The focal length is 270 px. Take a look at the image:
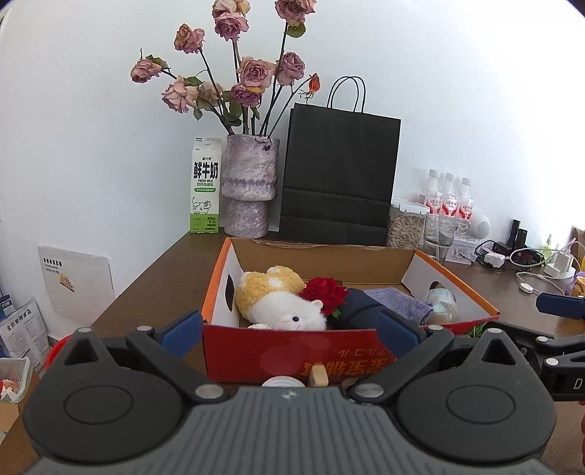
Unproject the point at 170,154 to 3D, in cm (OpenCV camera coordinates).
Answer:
(-33.4, -25.2, 68.6)

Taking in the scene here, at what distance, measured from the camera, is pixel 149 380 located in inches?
2.24

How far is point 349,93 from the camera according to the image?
0.625m

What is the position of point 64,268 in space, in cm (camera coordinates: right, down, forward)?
(-88.2, 9.2, 79.6)

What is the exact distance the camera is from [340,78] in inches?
24.07

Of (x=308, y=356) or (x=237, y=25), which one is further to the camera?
(x=237, y=25)

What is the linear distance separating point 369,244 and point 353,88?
40.9 centimetres

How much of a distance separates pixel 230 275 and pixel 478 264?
0.673 metres

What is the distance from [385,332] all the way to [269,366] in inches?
5.34

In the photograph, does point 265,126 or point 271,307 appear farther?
point 265,126

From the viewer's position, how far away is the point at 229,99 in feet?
1.761

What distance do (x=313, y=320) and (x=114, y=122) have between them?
80.9 cm

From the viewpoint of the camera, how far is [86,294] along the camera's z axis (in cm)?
82.9

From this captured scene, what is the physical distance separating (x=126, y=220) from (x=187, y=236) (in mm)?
303

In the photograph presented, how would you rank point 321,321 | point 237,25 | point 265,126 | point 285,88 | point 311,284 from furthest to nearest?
point 285,88 → point 265,126 → point 237,25 → point 311,284 → point 321,321

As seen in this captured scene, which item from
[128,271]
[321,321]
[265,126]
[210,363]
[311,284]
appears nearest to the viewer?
[210,363]

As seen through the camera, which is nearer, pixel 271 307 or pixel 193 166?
pixel 271 307

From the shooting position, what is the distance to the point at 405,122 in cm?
65.3

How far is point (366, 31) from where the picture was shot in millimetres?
570

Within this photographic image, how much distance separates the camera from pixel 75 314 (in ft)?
2.833

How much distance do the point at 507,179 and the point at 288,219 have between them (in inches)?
29.94

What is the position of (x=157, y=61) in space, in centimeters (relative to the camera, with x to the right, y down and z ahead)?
(-28.8, -39.7, 44.4)

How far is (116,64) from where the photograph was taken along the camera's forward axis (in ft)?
1.911
